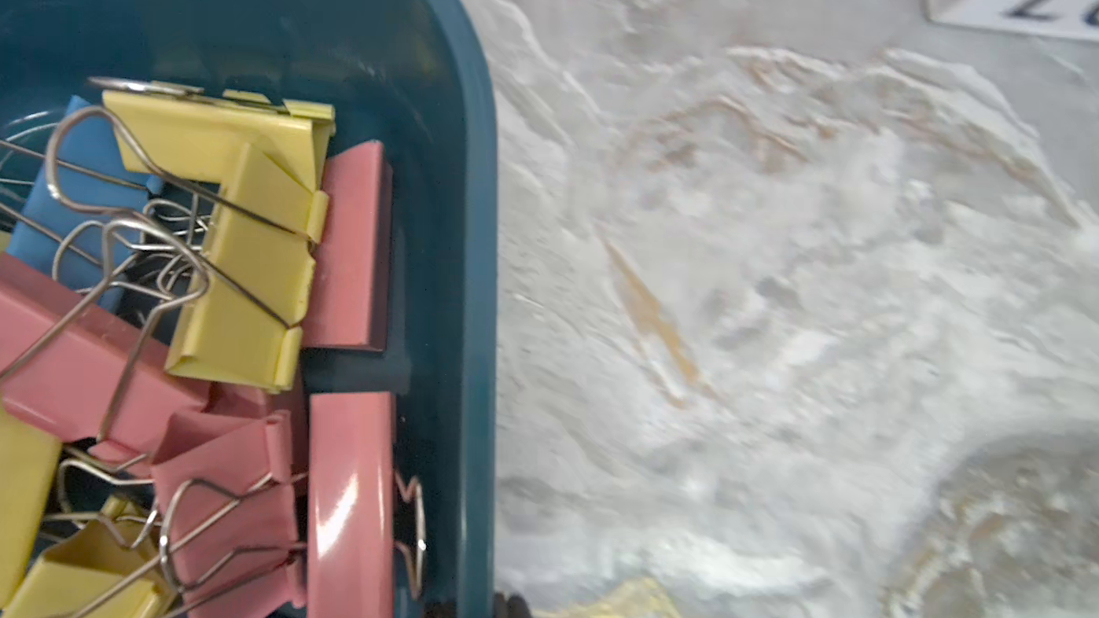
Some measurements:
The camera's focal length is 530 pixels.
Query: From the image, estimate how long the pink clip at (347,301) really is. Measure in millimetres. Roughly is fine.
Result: 47 mm
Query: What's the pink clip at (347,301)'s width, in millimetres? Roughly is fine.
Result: 16 mm
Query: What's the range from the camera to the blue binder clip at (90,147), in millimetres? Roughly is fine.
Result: 127 mm
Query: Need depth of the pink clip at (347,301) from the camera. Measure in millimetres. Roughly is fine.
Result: 124 mm
